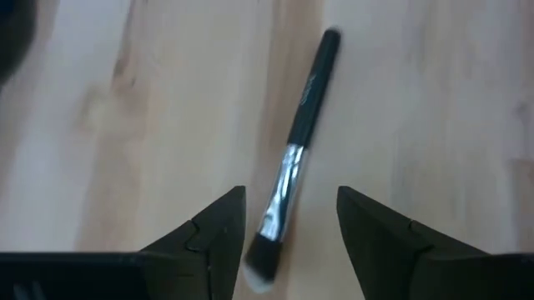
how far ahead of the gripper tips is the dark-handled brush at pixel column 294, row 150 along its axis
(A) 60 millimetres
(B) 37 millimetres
(B) 37 millimetres
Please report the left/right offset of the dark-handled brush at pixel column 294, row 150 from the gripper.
right: 3 millimetres
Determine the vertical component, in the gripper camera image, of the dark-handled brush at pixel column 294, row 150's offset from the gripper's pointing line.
up: 8 millimetres
